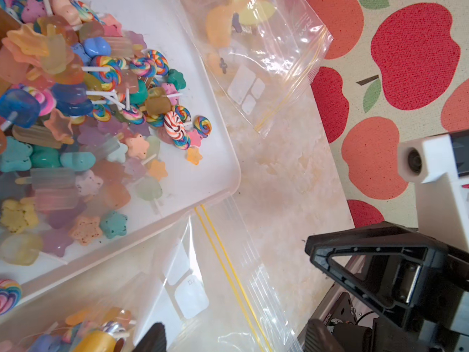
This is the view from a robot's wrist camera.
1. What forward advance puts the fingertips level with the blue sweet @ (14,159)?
0.089 m
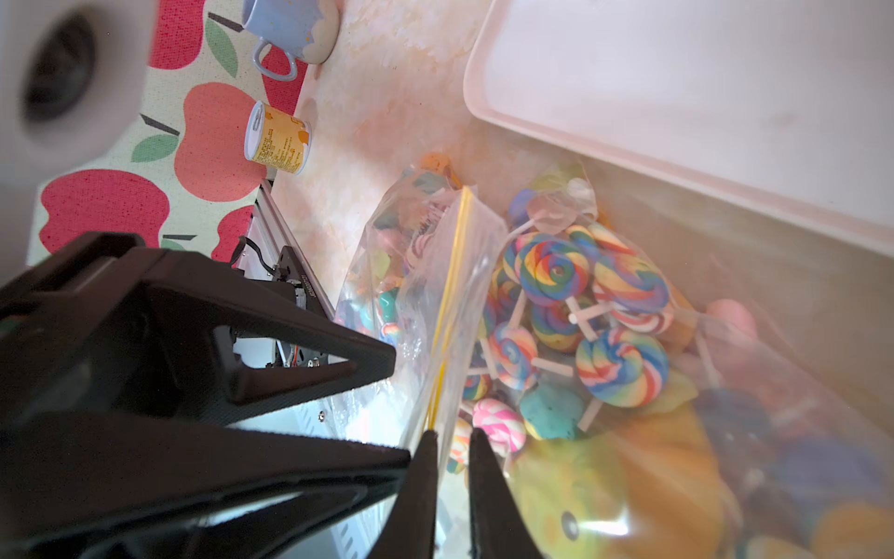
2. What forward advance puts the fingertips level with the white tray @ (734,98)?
0.082 m
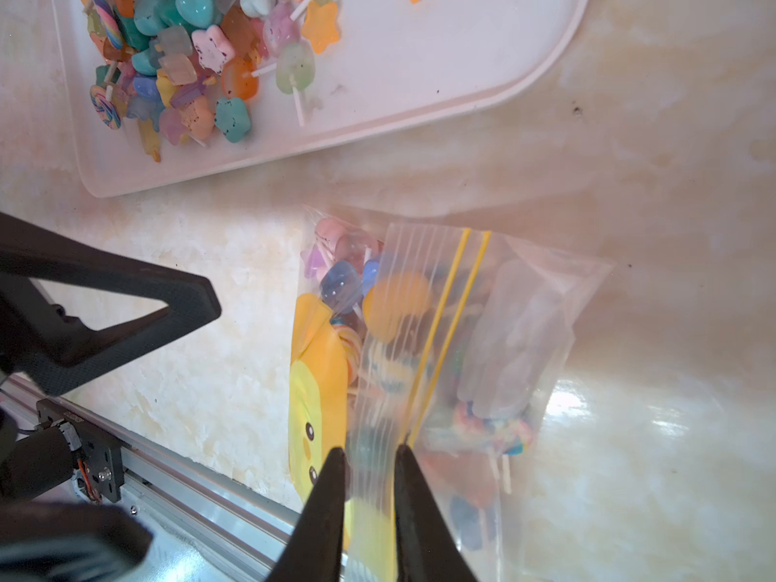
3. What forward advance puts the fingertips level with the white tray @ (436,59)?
0.107 m
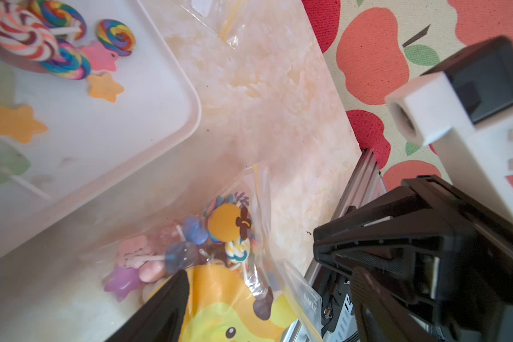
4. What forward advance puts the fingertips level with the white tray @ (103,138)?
0.075 m
